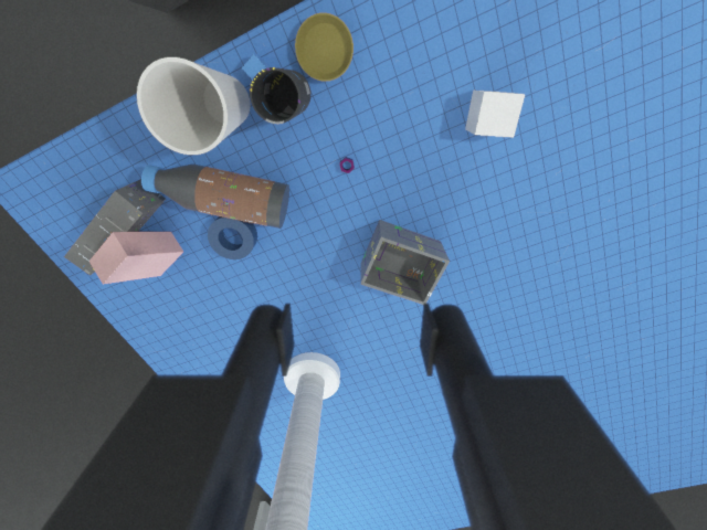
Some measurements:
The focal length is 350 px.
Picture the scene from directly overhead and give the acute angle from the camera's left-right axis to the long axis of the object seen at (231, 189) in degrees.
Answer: 12 degrees
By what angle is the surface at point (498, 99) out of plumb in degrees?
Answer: 90 degrees
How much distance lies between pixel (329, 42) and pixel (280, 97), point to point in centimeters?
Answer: 7.6 cm
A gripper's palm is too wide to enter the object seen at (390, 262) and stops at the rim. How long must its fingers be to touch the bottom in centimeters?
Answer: 5.3 cm
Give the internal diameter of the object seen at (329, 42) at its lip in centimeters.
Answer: 5.6 cm
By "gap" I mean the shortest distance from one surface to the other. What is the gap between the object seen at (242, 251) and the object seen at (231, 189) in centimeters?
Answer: 0.6 cm
